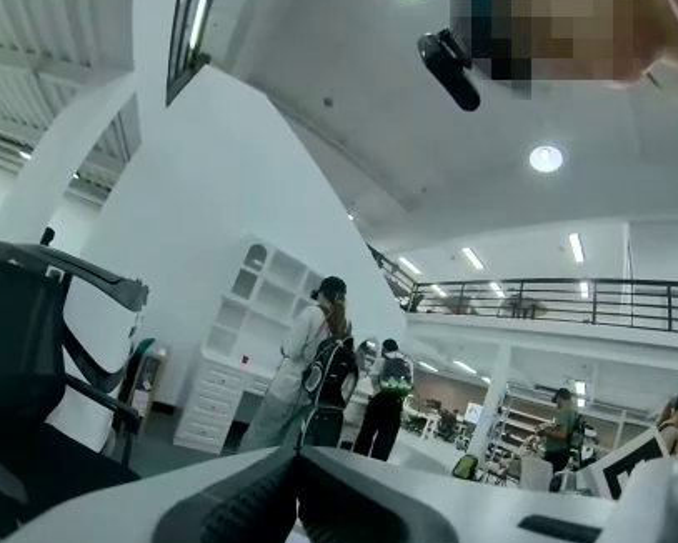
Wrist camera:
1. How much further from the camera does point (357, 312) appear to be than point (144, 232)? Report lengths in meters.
1.27 m
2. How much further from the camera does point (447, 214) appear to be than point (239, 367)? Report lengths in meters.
4.73 m
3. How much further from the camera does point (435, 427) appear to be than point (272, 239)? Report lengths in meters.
3.42 m
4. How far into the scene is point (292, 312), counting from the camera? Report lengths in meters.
2.38 m
